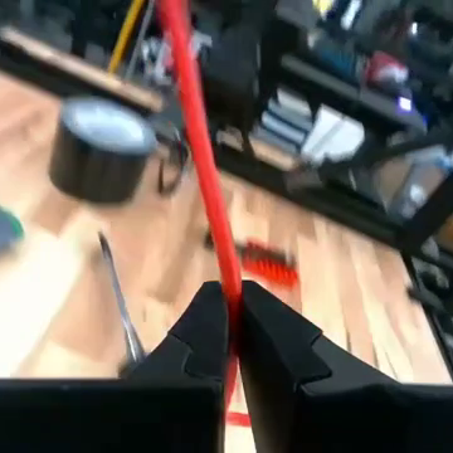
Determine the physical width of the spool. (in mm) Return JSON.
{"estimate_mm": 95}
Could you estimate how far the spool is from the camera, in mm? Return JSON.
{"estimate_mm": 406}
